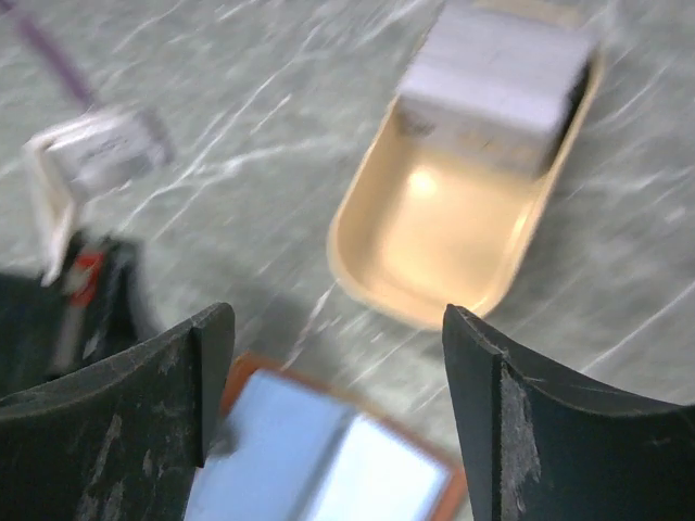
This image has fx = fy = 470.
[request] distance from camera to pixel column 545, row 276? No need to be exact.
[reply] Approximately 27 cm.
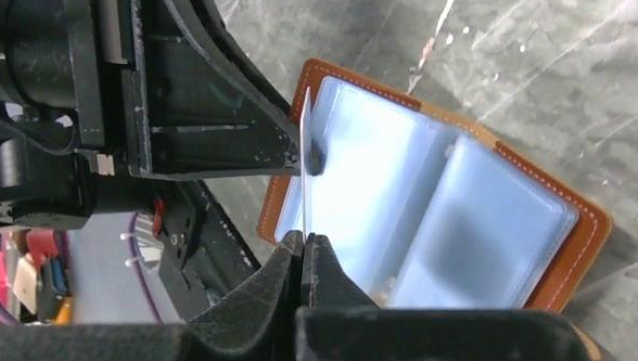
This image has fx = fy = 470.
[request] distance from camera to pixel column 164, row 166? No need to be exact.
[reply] Approximately 22 cm.
